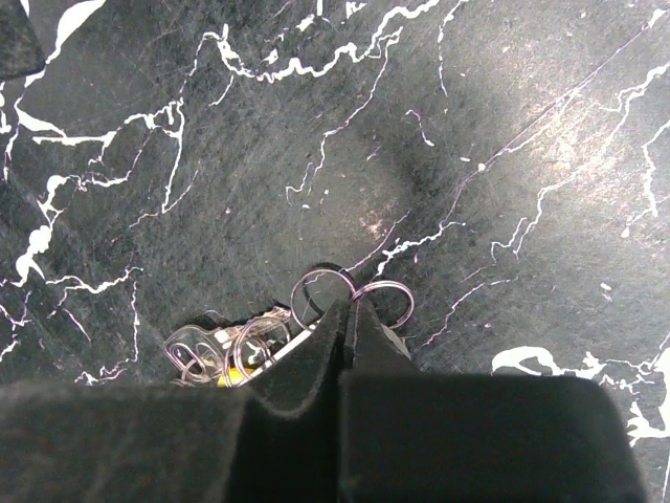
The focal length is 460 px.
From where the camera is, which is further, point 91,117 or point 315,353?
point 91,117

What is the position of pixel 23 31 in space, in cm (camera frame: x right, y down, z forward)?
(-5.0, -3.5, 7.7)

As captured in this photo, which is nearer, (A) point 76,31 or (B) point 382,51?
(B) point 382,51

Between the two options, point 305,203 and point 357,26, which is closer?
point 357,26

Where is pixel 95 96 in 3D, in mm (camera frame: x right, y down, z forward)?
(-85, -55, 169)

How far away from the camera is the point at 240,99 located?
0.504 ft

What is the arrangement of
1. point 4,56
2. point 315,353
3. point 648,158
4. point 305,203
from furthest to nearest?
point 305,203 > point 648,158 > point 315,353 > point 4,56

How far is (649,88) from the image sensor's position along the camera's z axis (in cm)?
11.8

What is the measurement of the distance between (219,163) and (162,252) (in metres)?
0.043

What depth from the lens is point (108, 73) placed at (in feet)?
0.543

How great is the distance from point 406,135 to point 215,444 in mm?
121

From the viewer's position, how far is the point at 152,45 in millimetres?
158

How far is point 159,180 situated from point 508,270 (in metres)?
0.127

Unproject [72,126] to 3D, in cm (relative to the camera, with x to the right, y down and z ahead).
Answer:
(-9.6, -4.6, 17.5)

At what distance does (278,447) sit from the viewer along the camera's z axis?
0.161ft

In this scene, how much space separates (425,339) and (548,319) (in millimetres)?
41

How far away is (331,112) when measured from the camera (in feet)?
0.479

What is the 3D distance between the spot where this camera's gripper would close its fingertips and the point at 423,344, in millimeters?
31

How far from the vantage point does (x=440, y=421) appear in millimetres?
31

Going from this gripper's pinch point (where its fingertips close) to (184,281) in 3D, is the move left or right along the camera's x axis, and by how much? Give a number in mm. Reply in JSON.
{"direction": "left", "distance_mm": 62}

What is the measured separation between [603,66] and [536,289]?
68 millimetres

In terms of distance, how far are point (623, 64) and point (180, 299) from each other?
0.169 m

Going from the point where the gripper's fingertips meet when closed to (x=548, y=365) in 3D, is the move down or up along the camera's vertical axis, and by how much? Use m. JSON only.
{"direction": "down", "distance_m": 0.019}

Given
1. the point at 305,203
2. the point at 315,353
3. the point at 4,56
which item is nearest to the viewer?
the point at 4,56

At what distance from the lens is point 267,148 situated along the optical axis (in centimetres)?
15.6

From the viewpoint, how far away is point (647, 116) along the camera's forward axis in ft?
0.394

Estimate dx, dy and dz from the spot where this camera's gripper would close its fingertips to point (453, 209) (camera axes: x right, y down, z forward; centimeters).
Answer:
(3.3, -3.3, -0.6)
